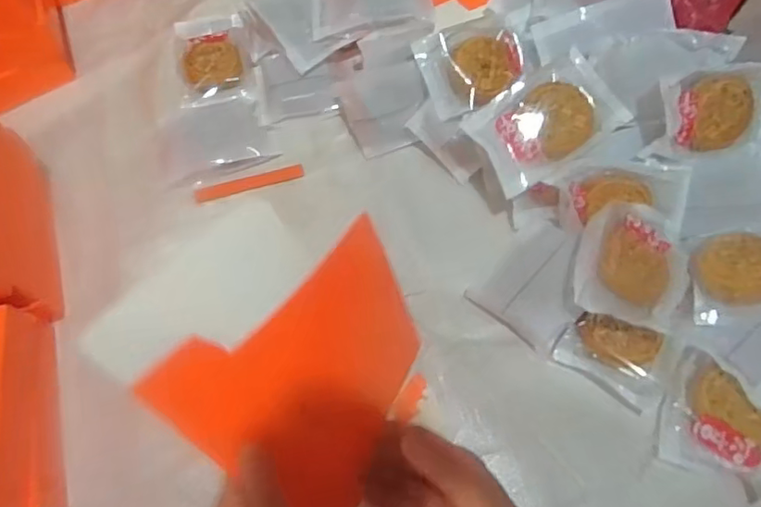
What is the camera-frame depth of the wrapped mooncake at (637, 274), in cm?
50.1
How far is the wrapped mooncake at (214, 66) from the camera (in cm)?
67.2
